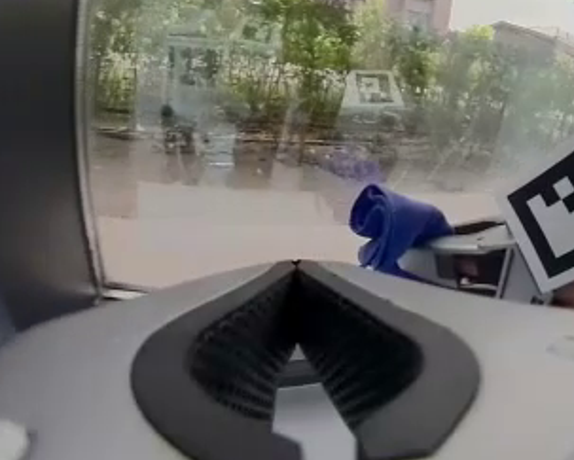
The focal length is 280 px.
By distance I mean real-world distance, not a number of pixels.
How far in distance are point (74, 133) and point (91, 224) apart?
0.325 feet

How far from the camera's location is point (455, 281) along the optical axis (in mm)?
199

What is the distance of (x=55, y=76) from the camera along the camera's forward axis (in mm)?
153

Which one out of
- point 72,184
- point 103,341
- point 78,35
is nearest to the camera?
point 103,341

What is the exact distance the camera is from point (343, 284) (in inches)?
3.73

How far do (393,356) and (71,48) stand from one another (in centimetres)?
26.3

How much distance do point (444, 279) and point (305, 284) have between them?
0.490 feet

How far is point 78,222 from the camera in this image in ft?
0.79

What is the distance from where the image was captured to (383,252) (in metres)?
0.22

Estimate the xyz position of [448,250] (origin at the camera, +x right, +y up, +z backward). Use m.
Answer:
(0.112, -0.020, -0.193)

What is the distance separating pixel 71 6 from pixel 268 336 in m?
0.24

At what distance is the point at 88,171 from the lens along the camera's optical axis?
239 millimetres

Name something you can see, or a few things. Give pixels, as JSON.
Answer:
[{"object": "dark frame post", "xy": [10, 23]}]

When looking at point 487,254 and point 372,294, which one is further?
point 487,254

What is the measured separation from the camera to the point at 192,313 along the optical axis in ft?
0.26

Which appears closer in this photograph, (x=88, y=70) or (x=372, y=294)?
(x=372, y=294)

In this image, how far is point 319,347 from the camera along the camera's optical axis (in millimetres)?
109

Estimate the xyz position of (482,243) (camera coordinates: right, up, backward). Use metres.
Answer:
(0.123, -0.016, -0.167)
